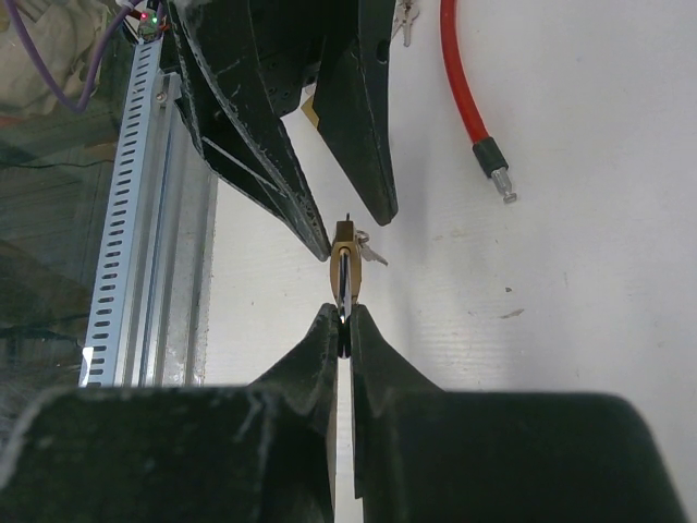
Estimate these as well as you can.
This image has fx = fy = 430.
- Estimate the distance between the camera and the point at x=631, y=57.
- approx. 30.4 cm
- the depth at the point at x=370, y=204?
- approx. 22.3 cm
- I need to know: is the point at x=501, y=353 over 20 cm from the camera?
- yes
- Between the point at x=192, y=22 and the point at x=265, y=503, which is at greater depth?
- the point at x=192, y=22
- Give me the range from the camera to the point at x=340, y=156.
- approx. 22.4 cm
